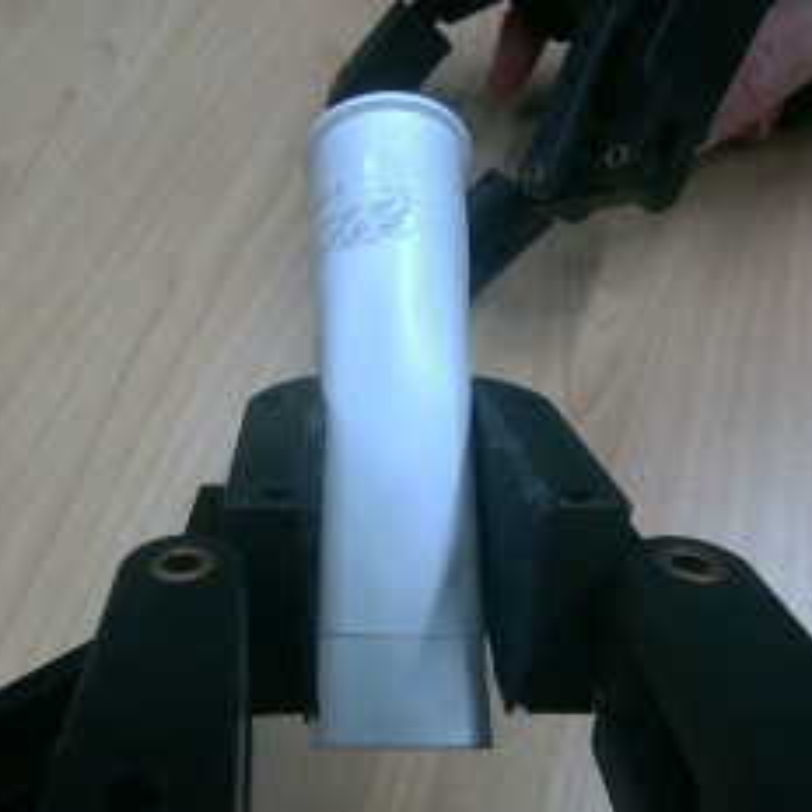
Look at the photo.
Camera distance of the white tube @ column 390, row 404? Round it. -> I'd say 10 cm.
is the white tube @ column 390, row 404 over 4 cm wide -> no
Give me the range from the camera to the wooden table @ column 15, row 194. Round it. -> I'd estimate 28 cm.
